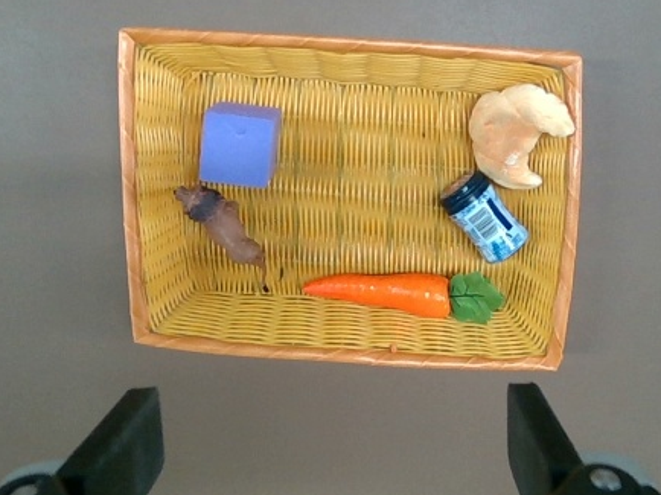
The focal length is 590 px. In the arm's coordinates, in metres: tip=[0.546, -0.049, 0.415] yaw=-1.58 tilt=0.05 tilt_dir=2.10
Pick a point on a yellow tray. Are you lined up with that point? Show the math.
Yellow tray: pixel (341, 49)
Spot straight below the gripper: (377, 180)
Gap right in the image ~ -0.026 m
Gap up in the image ~ 0.120 m
Image right, in the arm's axes = (cos(yaw), sin(yaw)) = (cos(-1.58), sin(-1.58)) = (-0.009, -1.000)
Image up, in the arm's axes = (-sin(yaw), cos(yaw)) = (1.000, -0.009)
Move = gap right * image right + gap up * image up = -0.026 * (-0.009, -1.000) + 0.120 * (1.000, -0.009) = (0.120, 0.025) m
Target = tip + move = (0.546, -0.049) + (0.120, 0.025) = (0.666, -0.024) m
Distance to move = sqrt(0.120**2 + 0.025**2) = 0.123 m
Lined up (within 0.02 m)? 0.123 >= 0.02, so no
